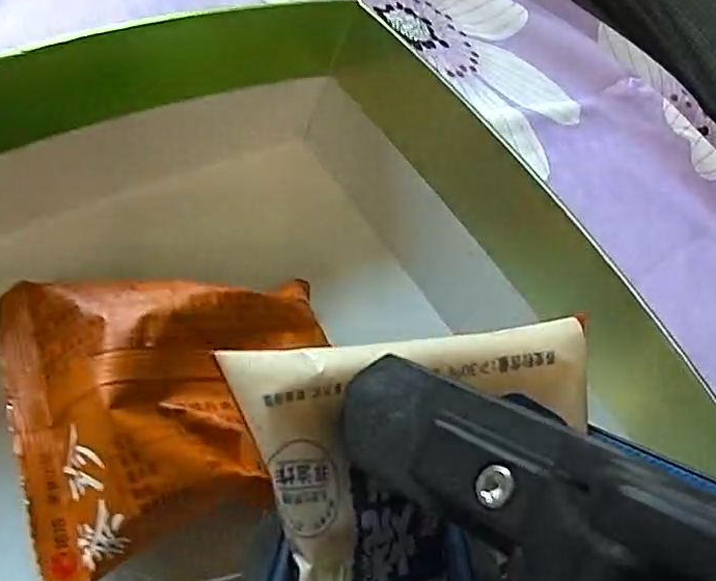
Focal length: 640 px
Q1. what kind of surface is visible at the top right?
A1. Purple cloth with white flowers

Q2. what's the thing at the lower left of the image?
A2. It's a shiny orange sealed packet with white writing on it.

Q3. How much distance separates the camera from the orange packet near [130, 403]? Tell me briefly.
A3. About 13.5 cm.

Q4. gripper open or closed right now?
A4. Looks closed on a cream packet

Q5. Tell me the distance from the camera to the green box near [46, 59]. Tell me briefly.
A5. Approximately 15.0 cm.

